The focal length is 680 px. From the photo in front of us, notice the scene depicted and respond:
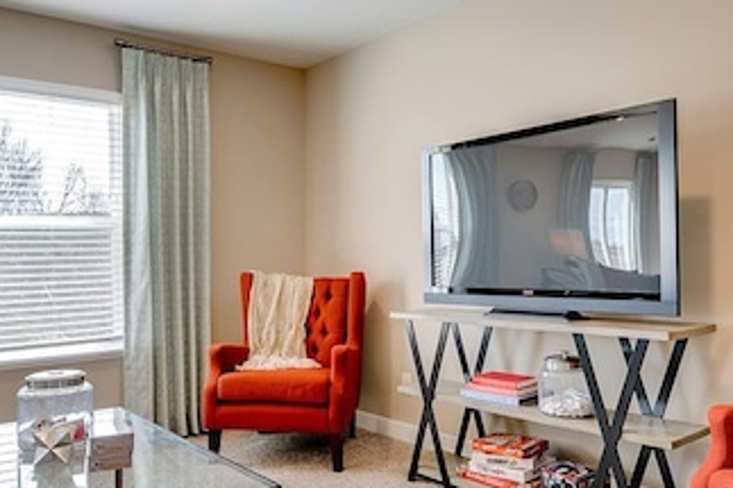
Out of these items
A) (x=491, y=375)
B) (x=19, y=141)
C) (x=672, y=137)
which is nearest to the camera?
(x=672, y=137)

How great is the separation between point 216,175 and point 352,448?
1.89m

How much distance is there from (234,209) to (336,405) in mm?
1614

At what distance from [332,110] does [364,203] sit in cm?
73

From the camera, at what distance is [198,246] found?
13.7 feet

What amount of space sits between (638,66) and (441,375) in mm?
1821

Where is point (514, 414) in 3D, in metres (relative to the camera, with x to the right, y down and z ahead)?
(0.62, 0.72, 2.84)

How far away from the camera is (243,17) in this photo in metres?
3.80

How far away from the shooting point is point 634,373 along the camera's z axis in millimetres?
2427

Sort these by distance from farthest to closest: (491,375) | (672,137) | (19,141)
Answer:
(19,141)
(491,375)
(672,137)

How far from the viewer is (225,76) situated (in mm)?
4440

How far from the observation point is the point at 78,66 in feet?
12.8

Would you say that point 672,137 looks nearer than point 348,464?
Yes

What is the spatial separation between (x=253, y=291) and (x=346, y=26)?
165 centimetres

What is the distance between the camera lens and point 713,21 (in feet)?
8.60

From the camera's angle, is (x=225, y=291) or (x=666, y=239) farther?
(x=225, y=291)

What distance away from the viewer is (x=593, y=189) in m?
2.68

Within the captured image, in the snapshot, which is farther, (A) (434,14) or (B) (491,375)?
(A) (434,14)

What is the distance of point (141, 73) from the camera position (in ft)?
13.2

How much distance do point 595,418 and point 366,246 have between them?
1.95 meters

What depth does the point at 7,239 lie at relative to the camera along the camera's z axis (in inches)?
146

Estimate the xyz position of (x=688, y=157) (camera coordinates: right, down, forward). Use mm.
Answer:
(1274, -339, 2695)

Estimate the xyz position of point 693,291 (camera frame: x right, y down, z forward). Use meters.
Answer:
(1.29, 0.19, 2.67)
